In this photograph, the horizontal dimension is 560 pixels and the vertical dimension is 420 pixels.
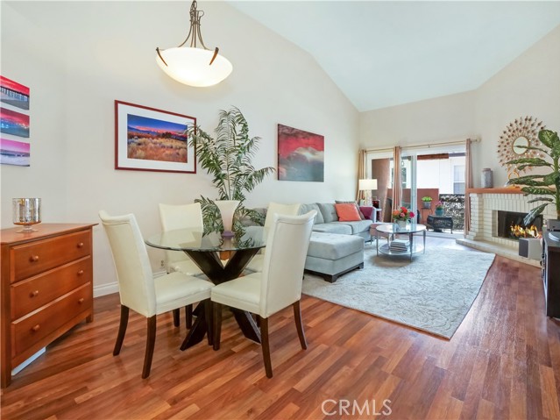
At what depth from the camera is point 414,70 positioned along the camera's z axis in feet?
18.8

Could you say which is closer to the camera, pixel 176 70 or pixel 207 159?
pixel 176 70

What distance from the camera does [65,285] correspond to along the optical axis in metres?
2.07

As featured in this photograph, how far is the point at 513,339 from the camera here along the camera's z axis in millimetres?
2111

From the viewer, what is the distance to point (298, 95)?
5.52 metres

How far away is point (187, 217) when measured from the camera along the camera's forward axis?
2955 mm

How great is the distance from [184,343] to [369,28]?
5.24 metres

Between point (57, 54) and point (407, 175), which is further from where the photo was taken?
point (407, 175)

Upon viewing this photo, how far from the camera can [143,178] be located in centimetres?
333

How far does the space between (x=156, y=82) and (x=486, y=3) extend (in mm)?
4663

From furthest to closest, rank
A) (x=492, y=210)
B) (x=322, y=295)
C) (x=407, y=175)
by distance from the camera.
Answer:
1. (x=407, y=175)
2. (x=492, y=210)
3. (x=322, y=295)

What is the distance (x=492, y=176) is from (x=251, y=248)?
581cm

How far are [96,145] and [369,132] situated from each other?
637 centimetres

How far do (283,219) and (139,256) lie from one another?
890mm

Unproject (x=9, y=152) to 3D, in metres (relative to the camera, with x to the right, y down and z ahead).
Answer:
(-2.12, -0.45, 2.20)

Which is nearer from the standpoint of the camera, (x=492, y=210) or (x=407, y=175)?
(x=492, y=210)

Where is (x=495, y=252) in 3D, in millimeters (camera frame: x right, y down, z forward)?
(3804, 741, 4955)

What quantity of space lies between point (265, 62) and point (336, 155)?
2.80 metres

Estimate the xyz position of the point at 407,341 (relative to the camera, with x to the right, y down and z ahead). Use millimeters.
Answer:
(958, 984, 2104)

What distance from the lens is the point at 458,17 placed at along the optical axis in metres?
4.24

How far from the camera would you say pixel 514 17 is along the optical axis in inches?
164

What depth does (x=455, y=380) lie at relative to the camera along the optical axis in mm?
1659

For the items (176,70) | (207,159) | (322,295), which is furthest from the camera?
(207,159)
